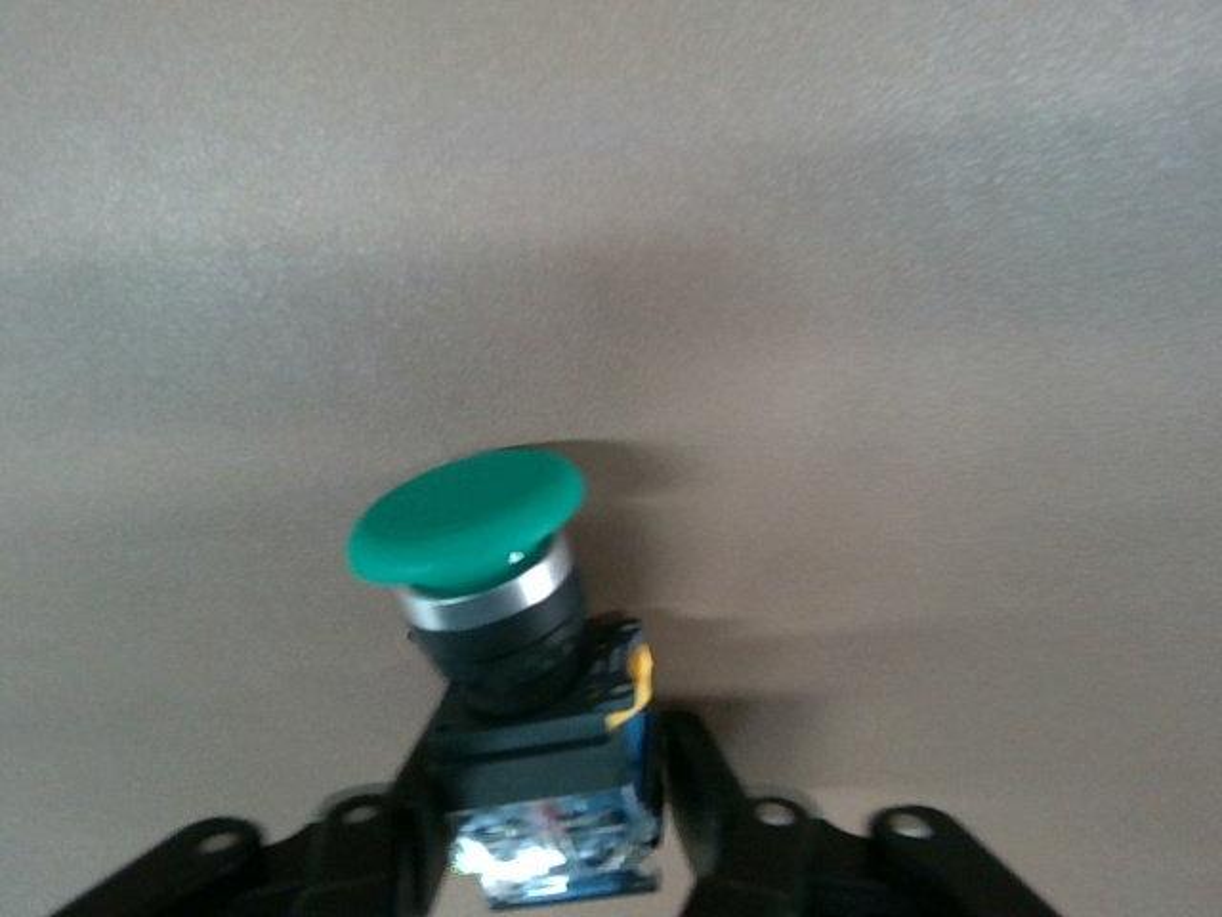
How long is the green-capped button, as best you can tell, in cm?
3.8
